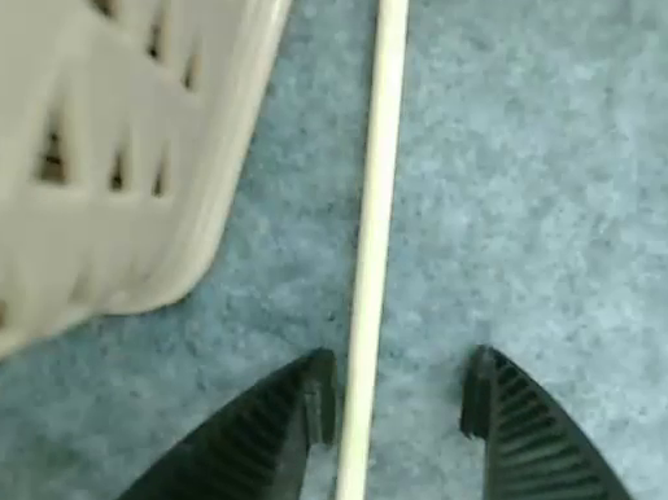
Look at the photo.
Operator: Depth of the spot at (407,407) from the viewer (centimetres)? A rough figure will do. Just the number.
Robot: 11
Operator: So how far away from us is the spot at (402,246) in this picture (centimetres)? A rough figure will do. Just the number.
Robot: 11
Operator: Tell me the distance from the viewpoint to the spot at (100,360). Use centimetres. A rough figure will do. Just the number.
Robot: 11
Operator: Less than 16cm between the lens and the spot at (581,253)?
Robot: yes
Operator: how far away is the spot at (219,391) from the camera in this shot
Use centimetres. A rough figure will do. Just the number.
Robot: 11
